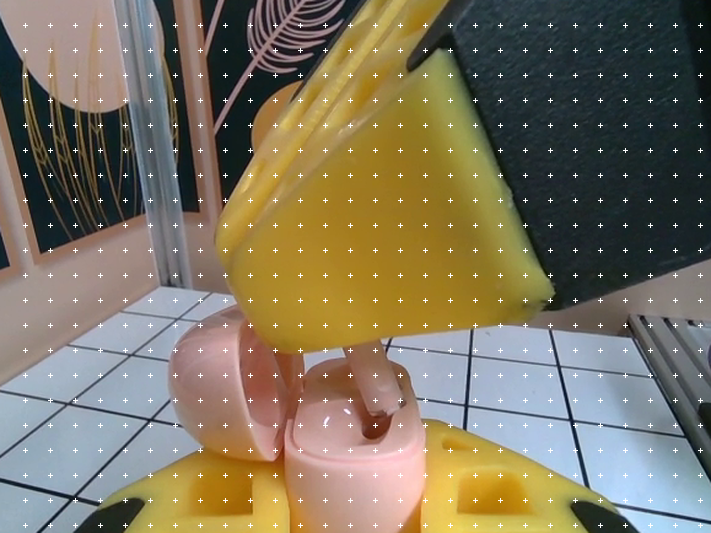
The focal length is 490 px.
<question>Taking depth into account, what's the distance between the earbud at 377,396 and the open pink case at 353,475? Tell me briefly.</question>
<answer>Approximately 14 millimetres.</answer>
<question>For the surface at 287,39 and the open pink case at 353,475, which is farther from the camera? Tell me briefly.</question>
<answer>Looks like the surface at 287,39.</answer>
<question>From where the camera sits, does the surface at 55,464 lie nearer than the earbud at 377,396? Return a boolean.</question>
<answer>False</answer>
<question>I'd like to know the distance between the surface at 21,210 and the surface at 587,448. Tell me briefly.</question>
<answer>Approximately 667 millimetres.</answer>
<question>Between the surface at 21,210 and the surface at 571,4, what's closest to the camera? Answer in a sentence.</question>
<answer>The surface at 571,4 is in front.</answer>
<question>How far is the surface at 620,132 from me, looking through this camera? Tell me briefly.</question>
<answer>Looks like 57 millimetres.</answer>
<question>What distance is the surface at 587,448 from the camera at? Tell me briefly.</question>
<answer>Estimated at 433 millimetres.</answer>
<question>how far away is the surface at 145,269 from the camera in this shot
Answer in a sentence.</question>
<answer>The surface at 145,269 sits about 799 millimetres away.</answer>
